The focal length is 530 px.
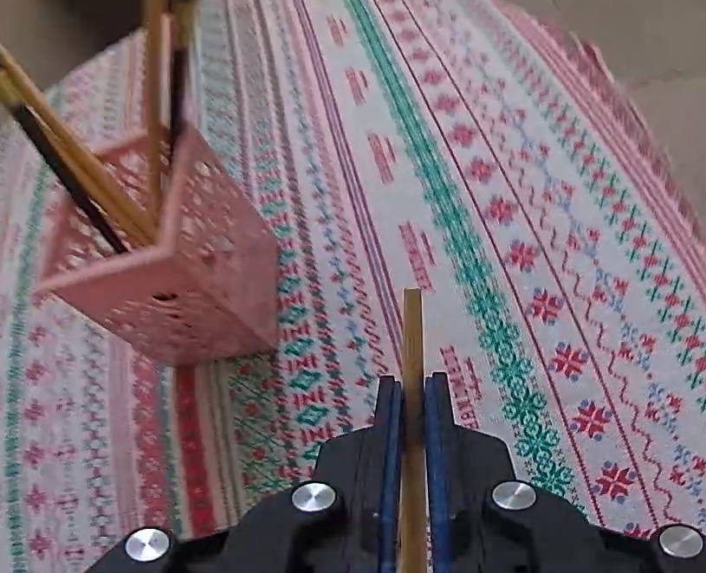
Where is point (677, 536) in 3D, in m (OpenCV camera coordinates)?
(0.047, 0.038, 0.062)

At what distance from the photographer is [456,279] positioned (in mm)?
251

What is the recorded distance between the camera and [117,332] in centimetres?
23.8

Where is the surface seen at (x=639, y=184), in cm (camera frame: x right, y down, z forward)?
(14.6, -5.2, 24.1)

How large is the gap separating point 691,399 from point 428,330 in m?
0.124

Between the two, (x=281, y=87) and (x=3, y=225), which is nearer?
(x=281, y=87)

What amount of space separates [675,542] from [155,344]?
0.240m

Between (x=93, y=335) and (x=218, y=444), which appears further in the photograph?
(x=93, y=335)

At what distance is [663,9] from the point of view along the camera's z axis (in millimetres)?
633

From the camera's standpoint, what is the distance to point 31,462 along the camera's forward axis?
11.00 inches

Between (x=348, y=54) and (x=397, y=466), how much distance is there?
0.333 meters

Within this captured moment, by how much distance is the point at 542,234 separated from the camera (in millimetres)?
248

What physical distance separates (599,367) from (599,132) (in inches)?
5.29

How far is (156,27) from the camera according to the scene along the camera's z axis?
173mm

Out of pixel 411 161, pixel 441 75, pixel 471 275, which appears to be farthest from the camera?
pixel 441 75

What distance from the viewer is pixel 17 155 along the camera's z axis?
0.449 meters

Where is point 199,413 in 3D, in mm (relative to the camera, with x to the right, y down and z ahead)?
(-79, 65, 261)

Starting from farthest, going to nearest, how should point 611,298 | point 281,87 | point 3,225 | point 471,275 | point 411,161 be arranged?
1. point 3,225
2. point 281,87
3. point 411,161
4. point 471,275
5. point 611,298

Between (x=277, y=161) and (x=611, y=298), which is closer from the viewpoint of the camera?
(x=611, y=298)

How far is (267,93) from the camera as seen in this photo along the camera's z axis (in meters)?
0.359

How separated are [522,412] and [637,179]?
13.5 centimetres

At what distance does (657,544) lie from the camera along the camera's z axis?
0.062 metres
